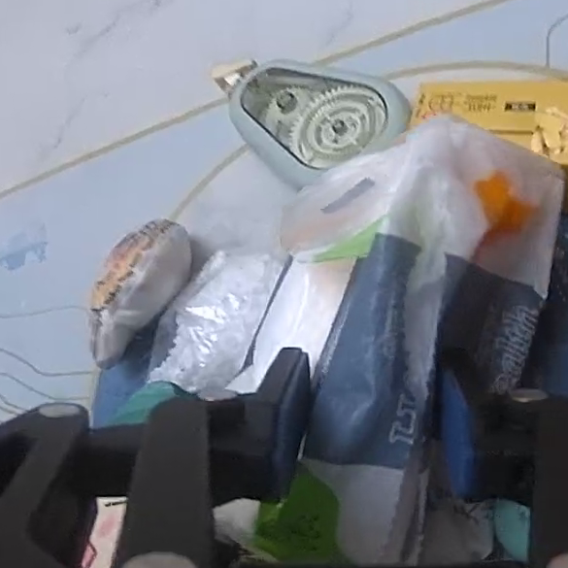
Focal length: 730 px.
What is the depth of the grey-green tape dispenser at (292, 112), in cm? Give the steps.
Actual size ≈ 5.5 cm
Endpoints: (242, 137), (369, 75)
Size in the image = sqrt((369 - 242)^2 + (137 - 75)^2) = 141 px
Distance from the camera = focal length * actual size / size in the image = 730 * 5.5 / 141 = 28.5 cm
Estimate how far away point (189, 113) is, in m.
0.315
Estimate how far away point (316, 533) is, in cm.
11.7
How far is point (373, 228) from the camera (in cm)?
13.9
